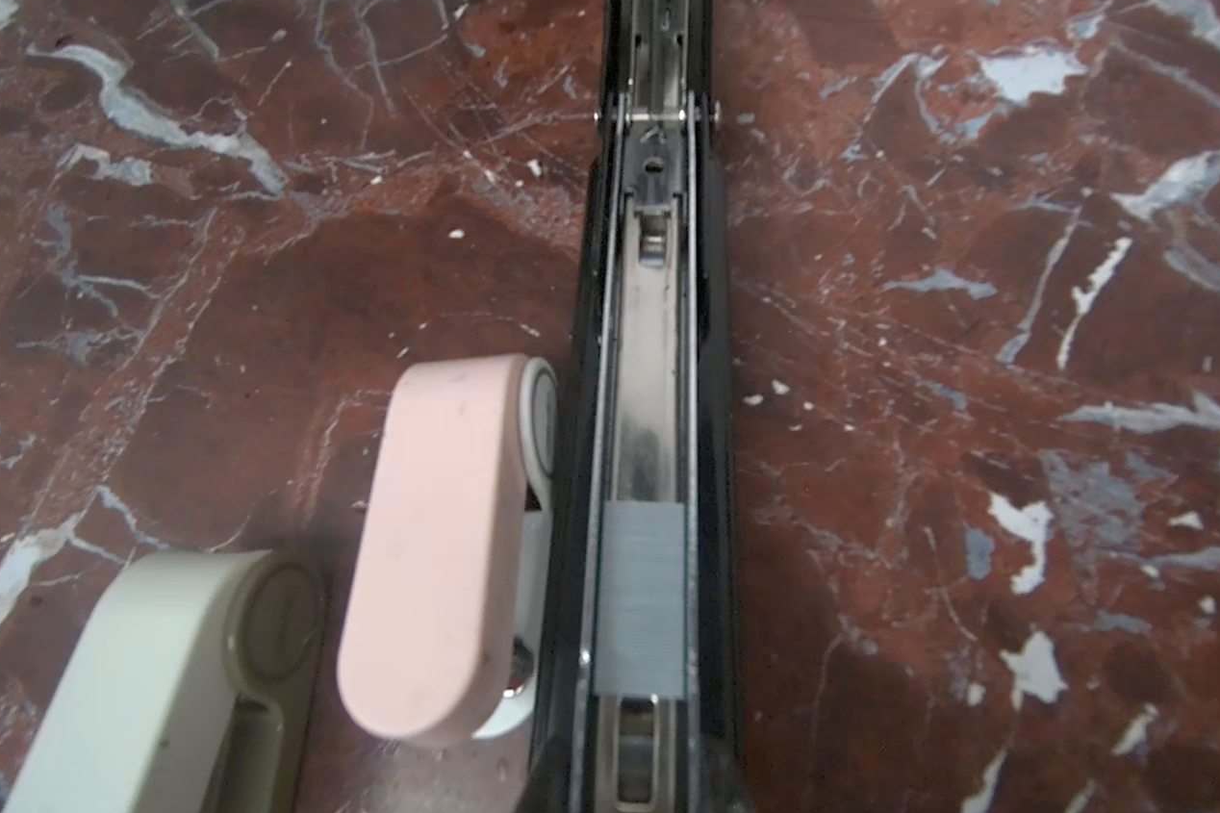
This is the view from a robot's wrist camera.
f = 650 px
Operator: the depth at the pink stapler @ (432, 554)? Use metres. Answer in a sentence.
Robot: Seen from the camera, the pink stapler @ (432, 554) lies at a depth of 0.101 m.
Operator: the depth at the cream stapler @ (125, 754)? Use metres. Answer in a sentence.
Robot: Seen from the camera, the cream stapler @ (125, 754) lies at a depth of 0.101 m.
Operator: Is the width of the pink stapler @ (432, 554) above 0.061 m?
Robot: no
